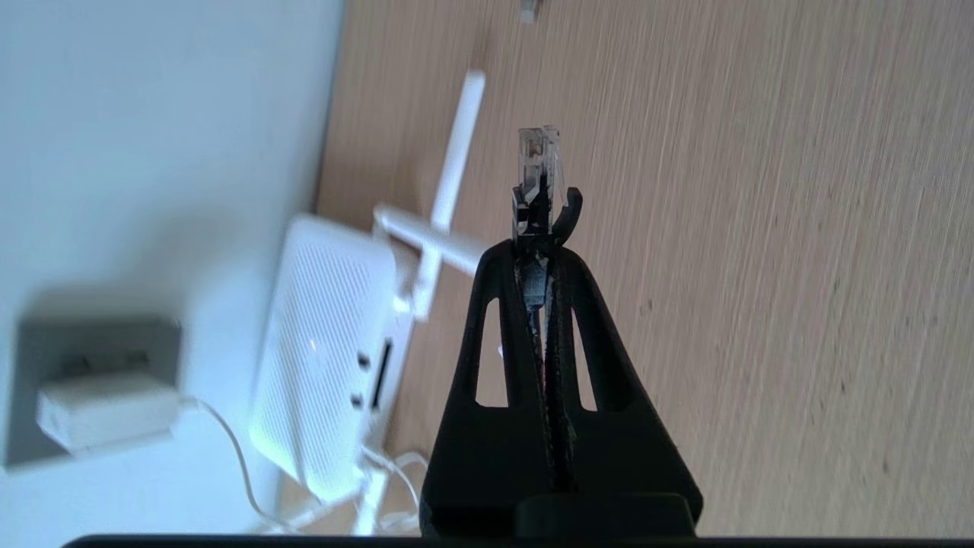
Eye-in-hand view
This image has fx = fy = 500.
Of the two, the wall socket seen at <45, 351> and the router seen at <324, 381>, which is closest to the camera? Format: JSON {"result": "wall socket"}
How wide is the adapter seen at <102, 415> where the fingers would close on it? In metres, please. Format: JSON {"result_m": 0.046}
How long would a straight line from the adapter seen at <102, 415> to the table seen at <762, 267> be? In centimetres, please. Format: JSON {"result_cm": 39.0}
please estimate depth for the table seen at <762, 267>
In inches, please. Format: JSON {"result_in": 10.3}
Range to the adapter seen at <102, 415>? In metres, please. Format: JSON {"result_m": 0.294}
